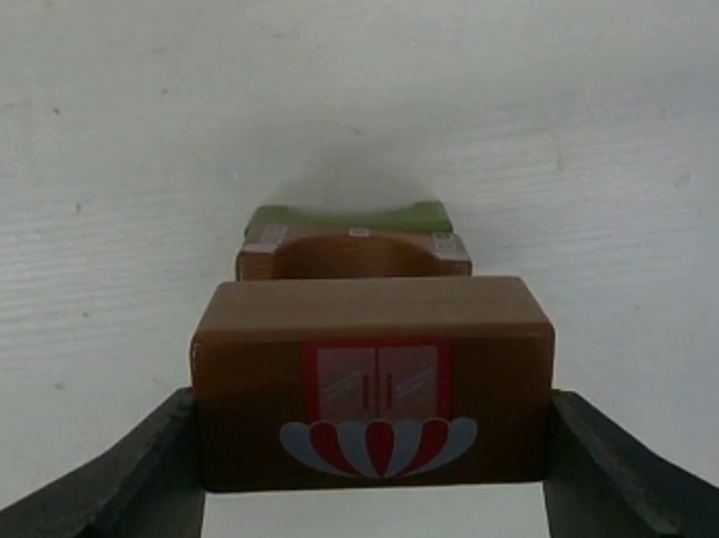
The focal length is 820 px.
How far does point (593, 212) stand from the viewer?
259mm

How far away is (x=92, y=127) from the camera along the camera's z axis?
9.95 inches

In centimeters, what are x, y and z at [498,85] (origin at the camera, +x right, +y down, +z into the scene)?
(4.2, -5.6, 24.9)

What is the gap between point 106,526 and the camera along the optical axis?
90mm

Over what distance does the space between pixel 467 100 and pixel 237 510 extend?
16.2 cm

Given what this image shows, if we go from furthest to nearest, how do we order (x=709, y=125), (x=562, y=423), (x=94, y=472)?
1. (x=709, y=125)
2. (x=562, y=423)
3. (x=94, y=472)

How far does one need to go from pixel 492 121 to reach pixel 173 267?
111 millimetres

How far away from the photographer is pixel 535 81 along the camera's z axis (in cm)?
24.8

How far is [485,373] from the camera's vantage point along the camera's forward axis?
0.13 meters

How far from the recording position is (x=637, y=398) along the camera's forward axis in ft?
0.91

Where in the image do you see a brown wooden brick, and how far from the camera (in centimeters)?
(371, 406), 13.2 centimeters

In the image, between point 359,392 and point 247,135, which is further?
point 247,135

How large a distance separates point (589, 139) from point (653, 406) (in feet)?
0.32

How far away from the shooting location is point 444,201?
25.9 centimetres

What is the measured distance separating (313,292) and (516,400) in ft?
0.13

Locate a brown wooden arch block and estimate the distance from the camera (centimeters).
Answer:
(347, 257), 19.1 centimeters

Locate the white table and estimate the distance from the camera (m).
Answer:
[645,34], 0.244 m

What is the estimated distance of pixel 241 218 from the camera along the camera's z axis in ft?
0.85

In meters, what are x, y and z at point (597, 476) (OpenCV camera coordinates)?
(0.032, 0.028, 0.107)

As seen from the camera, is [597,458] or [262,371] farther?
[262,371]
